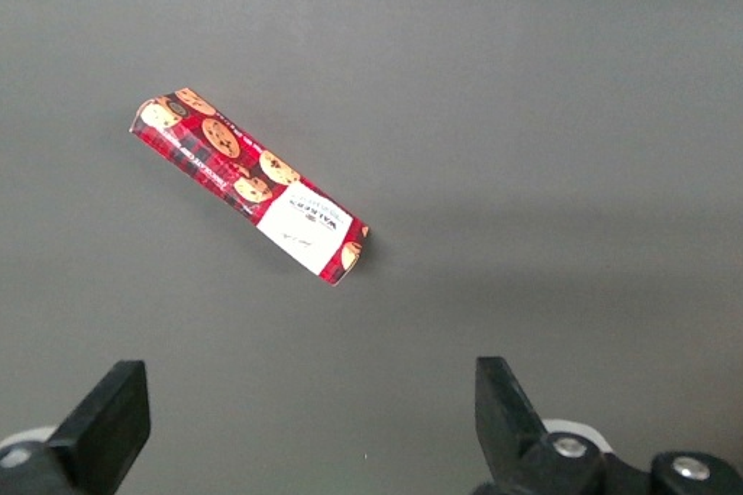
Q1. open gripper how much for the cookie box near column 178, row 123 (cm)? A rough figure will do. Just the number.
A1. 6

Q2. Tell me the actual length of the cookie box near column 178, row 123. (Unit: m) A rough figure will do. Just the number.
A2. 0.25

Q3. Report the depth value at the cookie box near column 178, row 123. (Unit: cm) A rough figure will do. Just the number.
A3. 51

